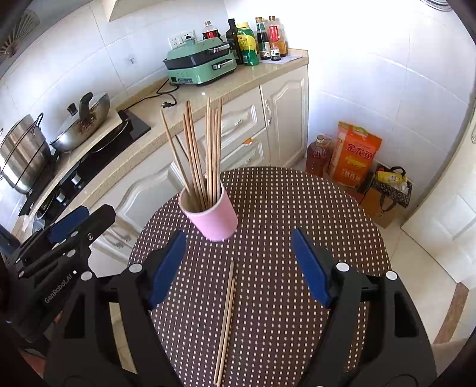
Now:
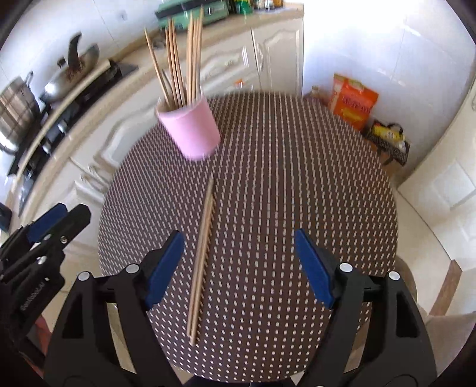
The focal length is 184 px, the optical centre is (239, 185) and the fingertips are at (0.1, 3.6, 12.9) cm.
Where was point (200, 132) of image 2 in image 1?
[220, 222]
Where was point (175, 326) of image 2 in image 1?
[203, 376]
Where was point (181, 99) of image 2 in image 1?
[202, 192]
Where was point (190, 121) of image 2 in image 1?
[213, 217]
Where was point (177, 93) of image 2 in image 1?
[197, 184]
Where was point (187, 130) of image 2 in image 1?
[209, 221]
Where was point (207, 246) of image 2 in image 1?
[230, 319]
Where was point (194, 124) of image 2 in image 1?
[216, 219]
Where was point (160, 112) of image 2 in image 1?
[185, 209]
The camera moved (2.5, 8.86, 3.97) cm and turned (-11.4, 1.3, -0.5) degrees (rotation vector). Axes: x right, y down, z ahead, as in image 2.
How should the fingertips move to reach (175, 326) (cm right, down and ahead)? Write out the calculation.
Same point in image 1: (203, 376)
Lens distortion: noticeable, but triangulation still works here
With the camera's turn undone = (203, 376) rotated by (11.4, -1.3, 0.5) degrees = (203, 313)
Disparity in x = 203 - 175 = 28 px
Pixels from centre = 203 - 239 = -36 px
Depth = (focal length · move right - pixels from centre · move ahead) / disparity = (184 · 2.5 - (-36) · 3.97) / 28 = (460 - (-142.92)) / 28 = 602.92 / 28 = 21.5 cm
Right of the camera ≈ -10.1 cm
Down from the camera ≈ 22.4 cm
Offset = (right, down, depth) - fingertips = (-10.1, 22.4, 21.5) - (0.1, 3.6, 12.9) = (-10.2, 18.8, 8.6) cm
Between the fingers? no
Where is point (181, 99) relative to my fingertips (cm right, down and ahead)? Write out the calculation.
Same point in image 1: (202, 192)
Lens distortion: too large to triangulate
Depth ≈ 27.7 cm
Right of the camera ≈ -9.7 cm
Down from the camera ≈ -14.5 cm
Offset = (right, down, depth) - fingertips = (-9.7, -14.5, 27.7) - (0.1, 3.6, 12.9) = (-9.8, -18.1, 14.8) cm
Between the fingers? no
